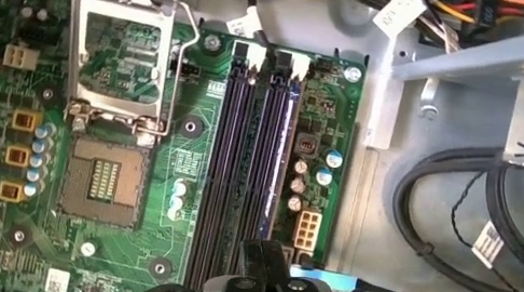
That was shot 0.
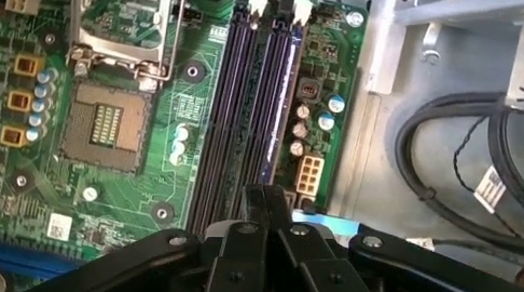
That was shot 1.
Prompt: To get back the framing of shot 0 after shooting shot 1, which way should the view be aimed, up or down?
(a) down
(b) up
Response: (b) up

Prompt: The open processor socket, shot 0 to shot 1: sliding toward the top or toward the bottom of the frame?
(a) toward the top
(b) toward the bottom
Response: (a) toward the top

